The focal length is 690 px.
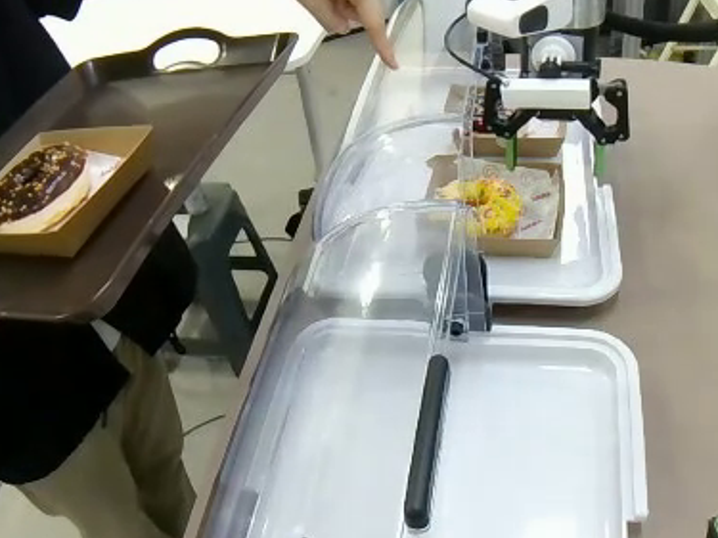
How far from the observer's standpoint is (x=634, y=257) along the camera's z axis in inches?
26.22

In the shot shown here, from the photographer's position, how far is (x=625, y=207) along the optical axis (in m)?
0.727

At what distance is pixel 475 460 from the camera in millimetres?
519

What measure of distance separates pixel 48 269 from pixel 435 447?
29.2cm

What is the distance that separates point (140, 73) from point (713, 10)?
168.6 cm

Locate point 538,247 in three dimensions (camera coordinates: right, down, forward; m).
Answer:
(0.174, -0.022, 0.661)

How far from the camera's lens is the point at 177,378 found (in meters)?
1.798

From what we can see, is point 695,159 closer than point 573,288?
No

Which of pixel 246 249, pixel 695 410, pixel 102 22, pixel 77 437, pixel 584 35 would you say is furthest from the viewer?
pixel 246 249

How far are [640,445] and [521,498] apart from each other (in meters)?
0.099

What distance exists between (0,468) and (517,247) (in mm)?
595

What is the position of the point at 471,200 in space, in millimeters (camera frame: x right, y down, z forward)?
(118, -74, 725)

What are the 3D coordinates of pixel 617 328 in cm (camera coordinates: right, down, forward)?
(23.4, 5.2, 60.0)

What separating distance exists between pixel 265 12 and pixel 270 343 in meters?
0.968

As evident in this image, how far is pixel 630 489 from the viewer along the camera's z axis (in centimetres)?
45.6

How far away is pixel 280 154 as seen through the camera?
2.508m

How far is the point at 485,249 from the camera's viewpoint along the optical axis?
67.8cm

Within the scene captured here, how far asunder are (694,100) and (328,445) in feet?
2.332

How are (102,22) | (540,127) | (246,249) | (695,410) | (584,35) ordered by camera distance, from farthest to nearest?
1. (246,249)
2. (102,22)
3. (540,127)
4. (584,35)
5. (695,410)

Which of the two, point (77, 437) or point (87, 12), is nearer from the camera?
point (77, 437)

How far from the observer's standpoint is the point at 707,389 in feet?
1.759

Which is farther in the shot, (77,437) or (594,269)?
(77,437)

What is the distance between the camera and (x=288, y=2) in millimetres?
1357
